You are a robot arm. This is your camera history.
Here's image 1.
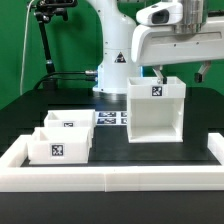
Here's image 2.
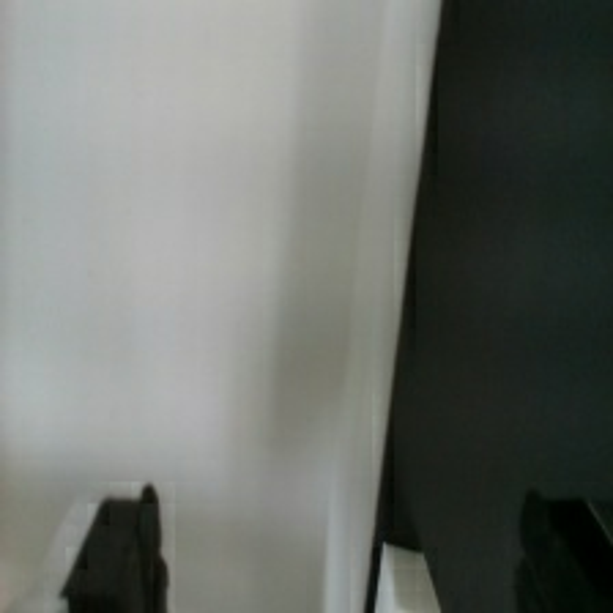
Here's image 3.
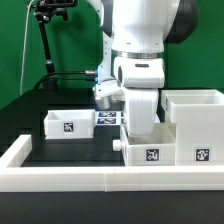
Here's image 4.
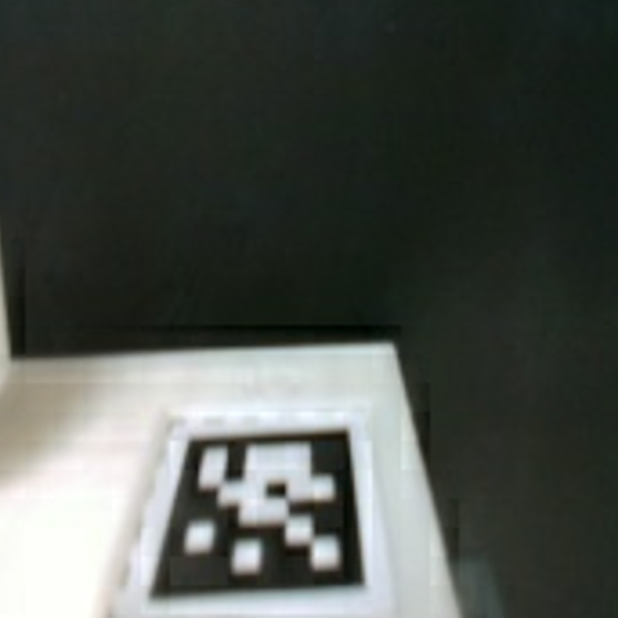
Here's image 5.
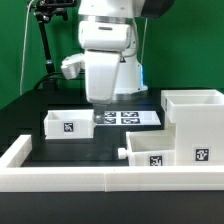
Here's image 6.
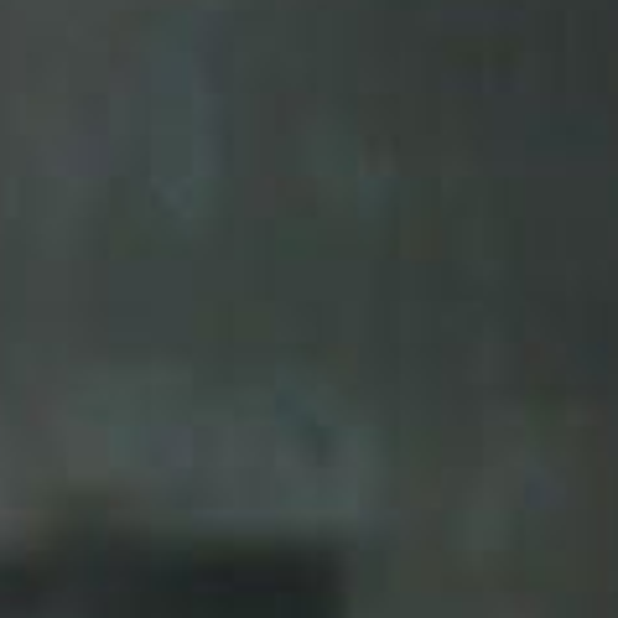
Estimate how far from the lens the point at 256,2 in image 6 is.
15.1 centimeters.
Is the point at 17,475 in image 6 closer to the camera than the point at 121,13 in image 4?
Nope.
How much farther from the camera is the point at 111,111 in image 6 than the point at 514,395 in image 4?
4.4 centimeters.
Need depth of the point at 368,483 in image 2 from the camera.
21.1 centimeters.
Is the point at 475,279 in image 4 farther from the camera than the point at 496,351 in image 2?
Nope.
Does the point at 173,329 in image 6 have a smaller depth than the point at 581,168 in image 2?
Yep.
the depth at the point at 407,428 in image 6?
16.3 centimeters.
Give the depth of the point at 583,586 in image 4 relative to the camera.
11.6 centimeters.
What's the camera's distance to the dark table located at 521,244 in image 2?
19.9 centimeters.
